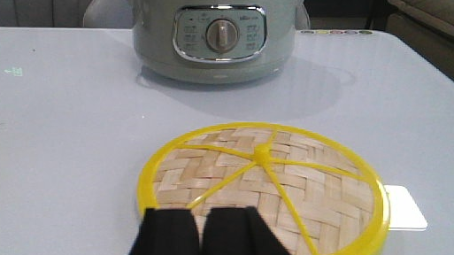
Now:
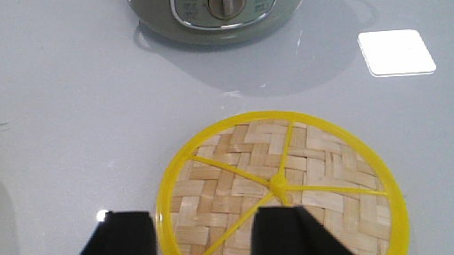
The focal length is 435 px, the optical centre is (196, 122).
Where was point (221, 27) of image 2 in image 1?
[216, 60]
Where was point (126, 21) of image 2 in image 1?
[129, 69]
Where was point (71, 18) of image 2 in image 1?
[80, 64]
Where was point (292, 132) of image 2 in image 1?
[277, 133]
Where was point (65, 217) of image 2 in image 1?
[45, 190]
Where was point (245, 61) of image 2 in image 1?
[236, 99]
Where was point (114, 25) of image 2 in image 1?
[119, 71]
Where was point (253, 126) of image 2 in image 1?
[240, 129]
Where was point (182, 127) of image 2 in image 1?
[172, 136]
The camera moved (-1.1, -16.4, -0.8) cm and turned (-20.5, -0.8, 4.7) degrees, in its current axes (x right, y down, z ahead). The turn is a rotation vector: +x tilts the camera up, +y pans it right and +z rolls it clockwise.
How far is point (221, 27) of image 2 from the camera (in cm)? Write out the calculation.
Same point in image 1: (216, 60)
Lens distortion: small
With the camera's turn undone = (216, 60) rotated by (20.5, 0.8, -4.7) degrees = (212, -117)
Shift in y = -117 - 27 = -144 px
Pixels from centre = -117 - 122 = -239 px
Depth = (focal length * move down - pixels from centre * move ahead) / shift = (435 * (-16.4) - (-239) * (-0.8)) / (-144) = (-7134 - 191.2) / (-144) = -7325.2 / (-144) = 50.9 cm
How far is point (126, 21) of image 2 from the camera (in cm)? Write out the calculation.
Same point in image 1: (129, 69)
Lens distortion: small
With the camera's turn undone = (129, 69) rotated by (20.5, 0.8, -4.7) degrees = (116, -97)
Shift in y = -97 - 21 = -118 px
Pixels from centre = -97 - 122 = -219 px
Depth = (focal length * move down - pixels from centre * move ahead) / shift = (435 * (-16.4) - (-219) * (-0.8)) / (-118) = (-7134 - 175.2) / (-118) = -7309.2 / (-118) = 61.9 cm
